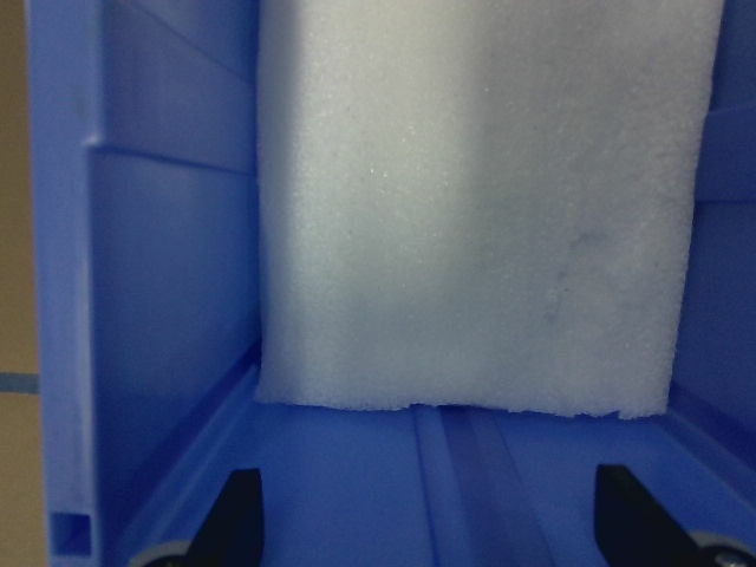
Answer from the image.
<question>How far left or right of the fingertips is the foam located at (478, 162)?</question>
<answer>right by 2.4 cm</answer>
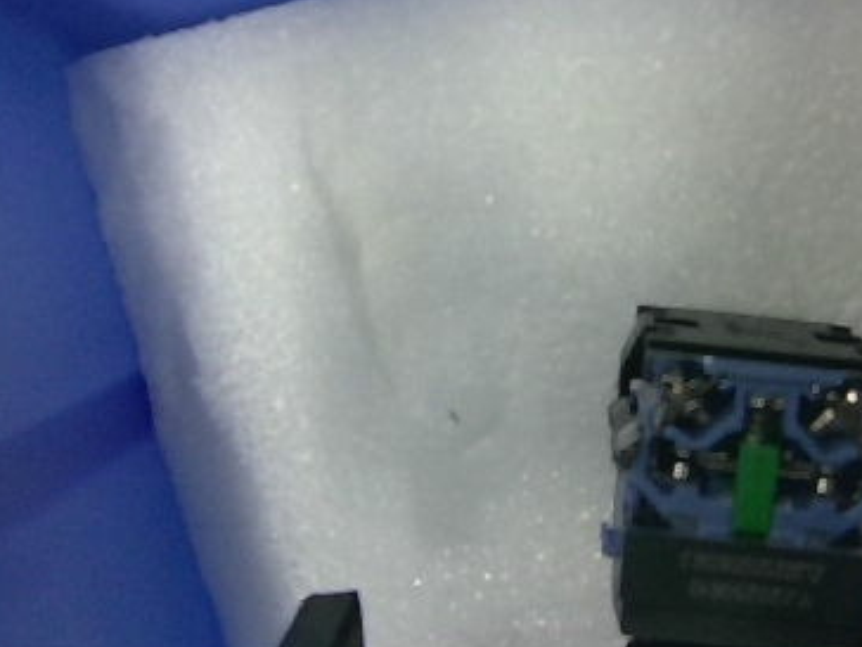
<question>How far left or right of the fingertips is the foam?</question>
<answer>left by 4.2 cm</answer>
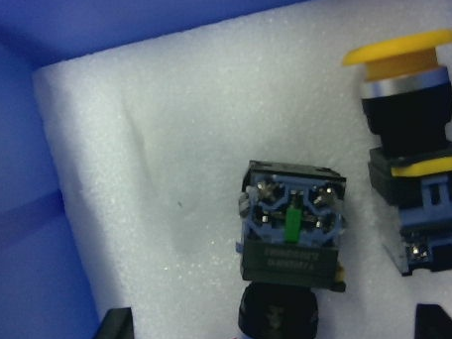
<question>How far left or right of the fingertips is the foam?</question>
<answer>left by 4.5 cm</answer>
